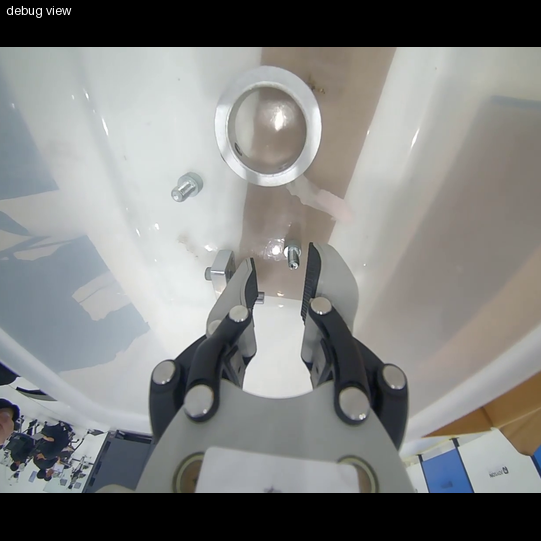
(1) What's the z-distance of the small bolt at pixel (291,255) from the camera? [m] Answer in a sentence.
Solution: The picture puts the small bolt at pixel (291,255) at a depth of 0.146 m.
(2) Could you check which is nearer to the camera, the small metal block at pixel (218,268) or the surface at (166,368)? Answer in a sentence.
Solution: Of the two, the small metal block at pixel (218,268) and the surface at (166,368), the one nearest the camera is the surface at (166,368).
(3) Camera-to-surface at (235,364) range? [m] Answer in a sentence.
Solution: Seen from the camera, the surface at (235,364) lies at a depth of 0.080 m.
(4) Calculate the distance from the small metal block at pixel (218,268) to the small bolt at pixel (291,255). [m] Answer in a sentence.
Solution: Going straight from the small metal block at pixel (218,268) to the small bolt at pixel (291,255) covers 0.051 m.
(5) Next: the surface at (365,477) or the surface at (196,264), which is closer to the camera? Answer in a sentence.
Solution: The nearer to the camera, of the surface at (365,477) and the surface at (196,264), is the surface at (365,477).
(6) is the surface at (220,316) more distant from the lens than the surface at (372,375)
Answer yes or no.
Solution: Yes
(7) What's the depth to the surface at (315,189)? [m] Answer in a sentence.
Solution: In camera coordinates, the surface at (315,189) has a depth of 0.123 m.
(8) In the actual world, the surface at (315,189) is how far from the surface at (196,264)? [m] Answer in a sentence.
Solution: Taking depth into account, the surface at (315,189) and the surface at (196,264) are 0.106 m apart.
